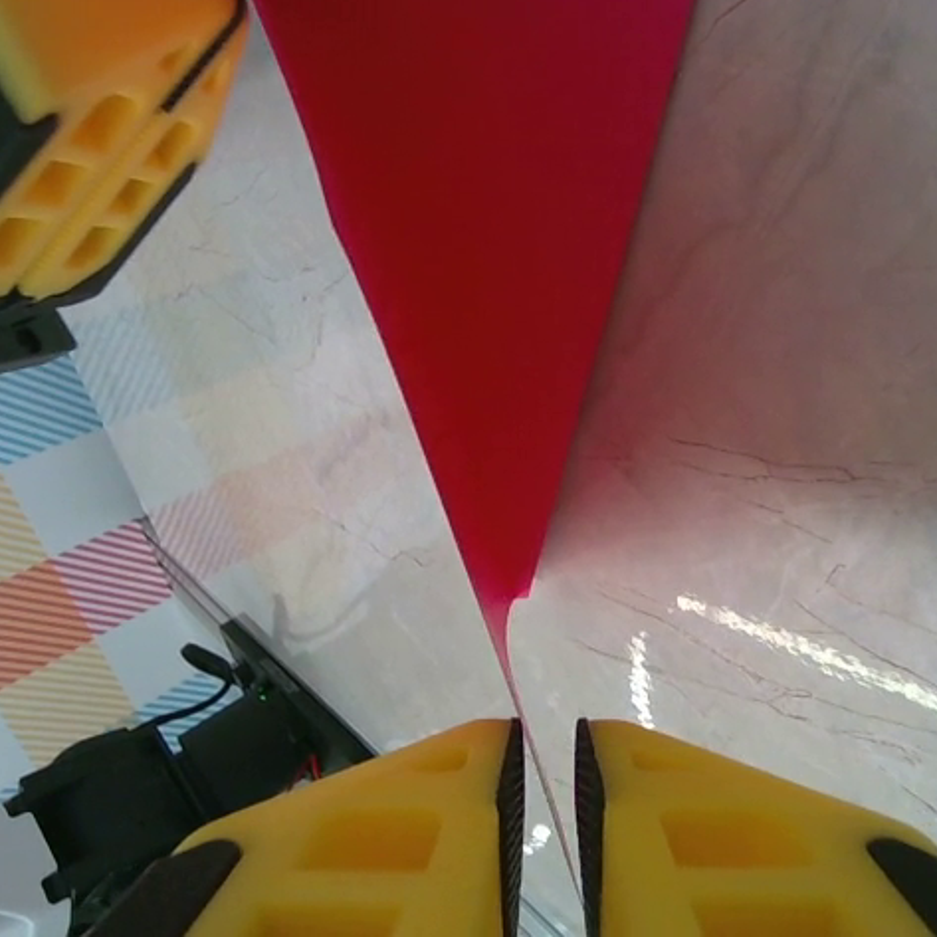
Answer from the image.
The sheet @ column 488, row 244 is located 8.5 cm from the end effector's fingertips.
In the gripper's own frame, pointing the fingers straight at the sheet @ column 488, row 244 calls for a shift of 1.0 cm left and 4.7 cm up.
